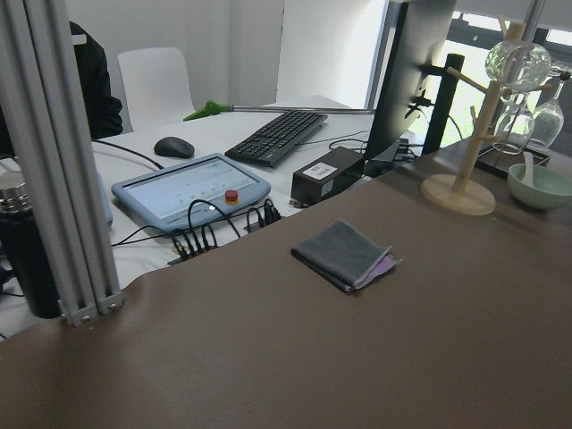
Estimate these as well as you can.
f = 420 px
How much distance separates the camera from point (248,415)? Tell me briefly.
0.427 m or so.

Give the depth of point (516,271) relative to the camera. Tell me briefly.
Looks like 0.644 m.

Looking from the camera, how much further away is point (397,244) than point (21,231)? Answer in a sentence.
Point (397,244) is 0.181 m farther back.

Estimate the true distance between point (516,271) and point (21,231). Tell me briefly.
Just about 0.688 m.

Guess how far point (121,379) is from the lens. Tell me briefly.
0.444 m.

nearer the camera? point (419,326) or point (106,354)
Answer in a sentence.
It's point (106,354).

